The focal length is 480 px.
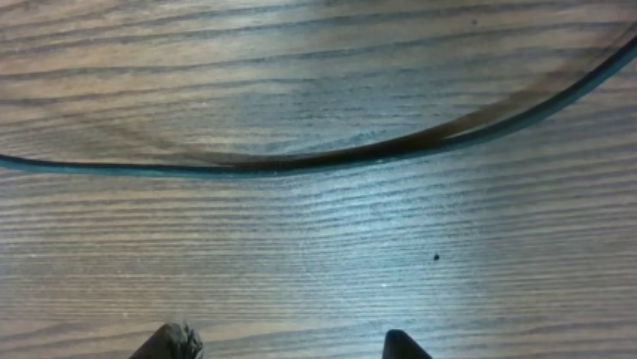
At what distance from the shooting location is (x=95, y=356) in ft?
0.835

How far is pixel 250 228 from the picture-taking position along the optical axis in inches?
7.34

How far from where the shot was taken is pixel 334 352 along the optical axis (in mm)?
223

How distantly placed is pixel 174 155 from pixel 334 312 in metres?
0.094

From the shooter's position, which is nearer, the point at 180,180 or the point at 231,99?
the point at 231,99

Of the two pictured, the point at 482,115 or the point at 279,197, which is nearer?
the point at 482,115

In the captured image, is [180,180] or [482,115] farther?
[180,180]

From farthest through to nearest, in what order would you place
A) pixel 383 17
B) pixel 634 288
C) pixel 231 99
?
pixel 634 288 > pixel 231 99 > pixel 383 17

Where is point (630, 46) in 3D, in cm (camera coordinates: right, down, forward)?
(8.2, -3.5, 13.1)

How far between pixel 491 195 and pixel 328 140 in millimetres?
58

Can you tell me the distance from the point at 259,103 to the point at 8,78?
0.091m

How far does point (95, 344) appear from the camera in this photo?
0.248m

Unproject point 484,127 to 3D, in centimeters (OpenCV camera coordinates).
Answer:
(5.0, -1.6, 15.0)

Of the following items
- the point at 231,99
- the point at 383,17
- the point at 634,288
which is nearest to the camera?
the point at 383,17

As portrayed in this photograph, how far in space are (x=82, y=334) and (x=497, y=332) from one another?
0.662ft

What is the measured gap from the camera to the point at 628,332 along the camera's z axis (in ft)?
0.624

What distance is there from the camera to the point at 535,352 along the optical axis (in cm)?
20.4

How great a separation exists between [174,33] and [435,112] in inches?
3.28

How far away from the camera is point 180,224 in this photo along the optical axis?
0.626 feet

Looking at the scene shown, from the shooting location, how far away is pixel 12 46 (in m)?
0.156

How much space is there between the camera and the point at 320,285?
199 millimetres

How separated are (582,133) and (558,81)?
1.9cm

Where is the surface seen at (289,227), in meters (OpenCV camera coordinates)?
(-0.011, 0.018, 0.183)
